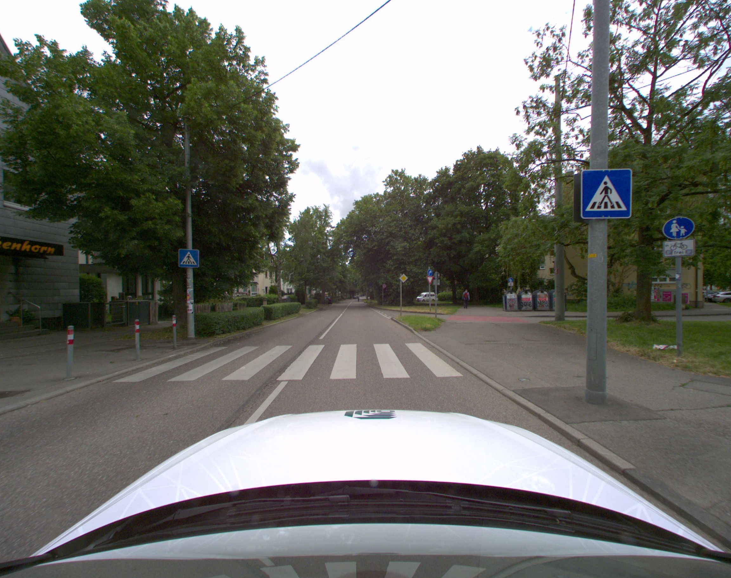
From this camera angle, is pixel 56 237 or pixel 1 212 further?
pixel 56 237

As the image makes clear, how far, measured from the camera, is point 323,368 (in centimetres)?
652

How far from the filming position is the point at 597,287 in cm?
2661

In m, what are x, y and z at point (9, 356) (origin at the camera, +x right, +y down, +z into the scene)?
(-8.79, 1.64, 7.57)

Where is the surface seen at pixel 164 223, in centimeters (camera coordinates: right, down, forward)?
(-601, -193, 922)

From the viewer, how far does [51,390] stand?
5.04m

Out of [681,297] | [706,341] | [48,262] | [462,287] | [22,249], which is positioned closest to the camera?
[706,341]

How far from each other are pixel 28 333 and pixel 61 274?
3273mm

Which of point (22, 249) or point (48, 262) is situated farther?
point (48, 262)

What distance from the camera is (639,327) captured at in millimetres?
9733

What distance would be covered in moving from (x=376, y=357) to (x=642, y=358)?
5.72m

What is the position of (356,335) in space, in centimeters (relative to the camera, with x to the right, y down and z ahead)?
(-36, 176, 1189)

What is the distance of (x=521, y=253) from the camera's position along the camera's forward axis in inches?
557

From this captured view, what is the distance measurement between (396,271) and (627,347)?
33545 mm

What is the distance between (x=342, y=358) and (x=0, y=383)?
6184mm

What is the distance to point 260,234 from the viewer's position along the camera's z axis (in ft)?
39.7

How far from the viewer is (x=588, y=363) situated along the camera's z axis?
6.26 metres

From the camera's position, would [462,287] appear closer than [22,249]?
No

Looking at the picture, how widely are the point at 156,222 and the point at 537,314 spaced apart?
74.5 feet

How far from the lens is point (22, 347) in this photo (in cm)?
865

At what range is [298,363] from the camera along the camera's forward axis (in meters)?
7.07

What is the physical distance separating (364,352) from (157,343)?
6.61 meters

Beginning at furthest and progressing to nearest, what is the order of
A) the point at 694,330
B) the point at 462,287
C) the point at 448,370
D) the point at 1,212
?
the point at 462,287, the point at 1,212, the point at 694,330, the point at 448,370
